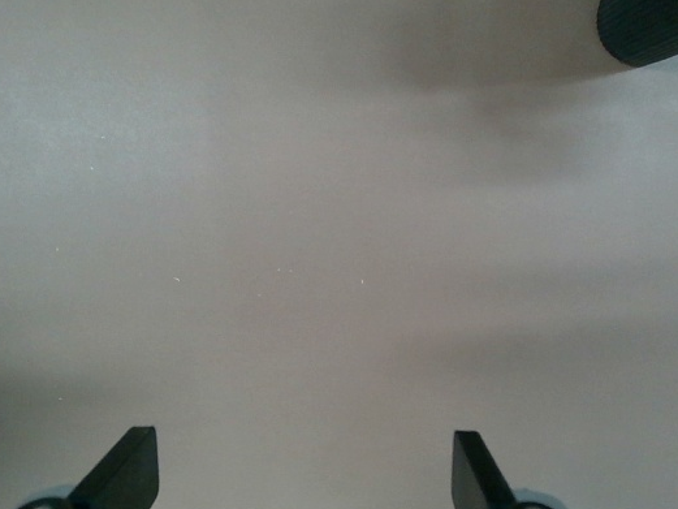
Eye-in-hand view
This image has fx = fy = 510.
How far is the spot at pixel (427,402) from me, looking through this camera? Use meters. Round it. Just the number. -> 0.57
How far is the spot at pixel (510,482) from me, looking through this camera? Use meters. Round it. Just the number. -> 0.58
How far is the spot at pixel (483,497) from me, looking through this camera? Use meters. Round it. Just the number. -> 0.11
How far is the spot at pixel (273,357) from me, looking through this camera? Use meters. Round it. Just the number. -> 0.56
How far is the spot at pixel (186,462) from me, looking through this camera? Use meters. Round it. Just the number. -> 0.58
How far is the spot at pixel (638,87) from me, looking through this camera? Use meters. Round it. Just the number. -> 0.52
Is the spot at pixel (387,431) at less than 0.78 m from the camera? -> yes
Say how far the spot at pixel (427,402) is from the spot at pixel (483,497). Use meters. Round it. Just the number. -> 0.47
